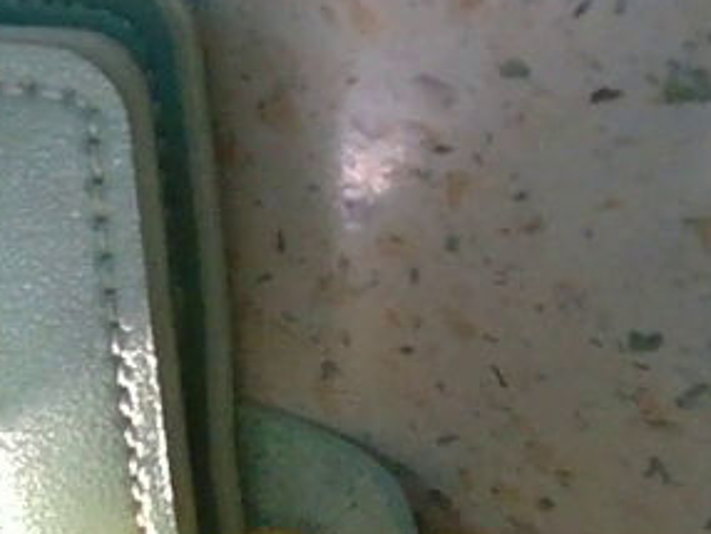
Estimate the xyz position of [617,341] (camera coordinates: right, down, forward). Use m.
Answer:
(0.019, 0.005, 0.073)

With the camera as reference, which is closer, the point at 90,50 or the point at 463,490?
the point at 90,50

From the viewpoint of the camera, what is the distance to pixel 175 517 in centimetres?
8.7

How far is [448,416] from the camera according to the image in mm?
83

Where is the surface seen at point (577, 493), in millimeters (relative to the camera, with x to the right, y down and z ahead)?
(18, 19, 81)

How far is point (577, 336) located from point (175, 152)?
34 mm

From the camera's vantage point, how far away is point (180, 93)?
7.3 cm

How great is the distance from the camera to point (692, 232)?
66 millimetres

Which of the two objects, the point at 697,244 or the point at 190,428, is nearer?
the point at 697,244

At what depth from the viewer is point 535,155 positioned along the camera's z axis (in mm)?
69

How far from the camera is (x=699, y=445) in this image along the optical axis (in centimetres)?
7.4

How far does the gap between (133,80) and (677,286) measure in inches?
1.59

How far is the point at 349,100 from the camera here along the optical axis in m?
0.073

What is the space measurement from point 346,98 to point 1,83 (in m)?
0.025

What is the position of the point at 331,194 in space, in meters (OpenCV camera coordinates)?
(-0.002, -0.006, 0.078)

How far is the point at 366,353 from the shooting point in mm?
84

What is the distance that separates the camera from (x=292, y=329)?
8.7 centimetres

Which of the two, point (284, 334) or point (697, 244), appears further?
point (284, 334)

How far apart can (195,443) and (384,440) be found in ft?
0.056

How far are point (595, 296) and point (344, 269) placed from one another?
2.1 cm

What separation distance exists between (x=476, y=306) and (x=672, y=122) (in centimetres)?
2.2
